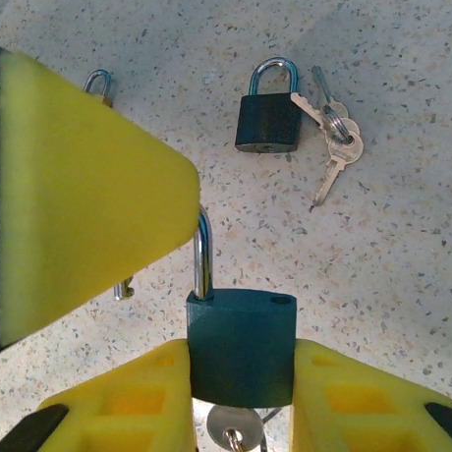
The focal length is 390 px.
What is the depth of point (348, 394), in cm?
7.2
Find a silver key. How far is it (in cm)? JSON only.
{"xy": [235, 434], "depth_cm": 9.2}
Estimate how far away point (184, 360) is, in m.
0.080
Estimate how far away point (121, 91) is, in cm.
24.8
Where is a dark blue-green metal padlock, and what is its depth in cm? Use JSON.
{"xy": [242, 344], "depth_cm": 8.3}
